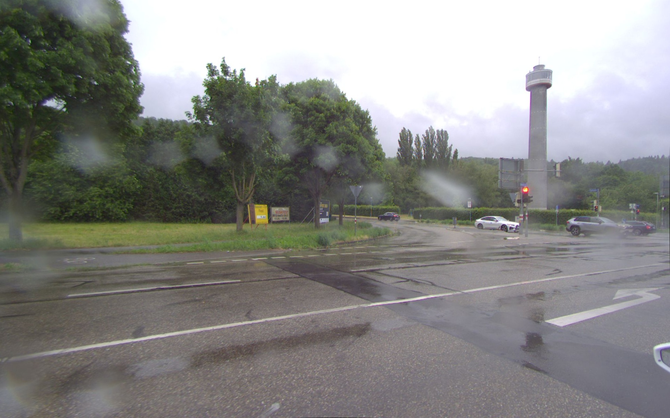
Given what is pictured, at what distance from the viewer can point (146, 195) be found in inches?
1547

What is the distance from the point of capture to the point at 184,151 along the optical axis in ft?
58.8

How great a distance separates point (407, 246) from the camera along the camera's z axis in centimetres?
1521

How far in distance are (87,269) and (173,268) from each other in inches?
130

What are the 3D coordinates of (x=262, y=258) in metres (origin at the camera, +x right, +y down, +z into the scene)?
(-3.18, 1.91, 14.53)

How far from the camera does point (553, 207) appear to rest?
49.8 m

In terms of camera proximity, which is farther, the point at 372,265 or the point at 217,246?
the point at 217,246

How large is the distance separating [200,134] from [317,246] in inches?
316

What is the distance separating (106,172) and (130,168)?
287cm

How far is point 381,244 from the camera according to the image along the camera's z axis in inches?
909

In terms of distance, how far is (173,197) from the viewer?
4294 centimetres

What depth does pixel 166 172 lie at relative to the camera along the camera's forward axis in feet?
136

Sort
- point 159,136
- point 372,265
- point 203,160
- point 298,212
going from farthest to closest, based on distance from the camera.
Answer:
point 298,212
point 159,136
point 203,160
point 372,265

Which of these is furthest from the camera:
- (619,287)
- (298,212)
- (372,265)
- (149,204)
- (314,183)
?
(298,212)

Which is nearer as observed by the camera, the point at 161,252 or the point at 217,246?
the point at 161,252

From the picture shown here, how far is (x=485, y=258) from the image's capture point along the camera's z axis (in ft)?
36.8

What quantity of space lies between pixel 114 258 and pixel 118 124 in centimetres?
676

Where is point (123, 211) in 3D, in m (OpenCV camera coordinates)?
(-22.99, 0.00, 36.92)

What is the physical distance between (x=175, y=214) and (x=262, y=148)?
23.4 m

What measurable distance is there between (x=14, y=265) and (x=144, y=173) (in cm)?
3483

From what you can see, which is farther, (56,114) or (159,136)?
(159,136)

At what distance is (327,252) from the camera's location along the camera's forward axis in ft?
53.7

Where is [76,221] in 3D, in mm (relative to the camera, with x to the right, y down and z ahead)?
(-25156, 909, 33089)
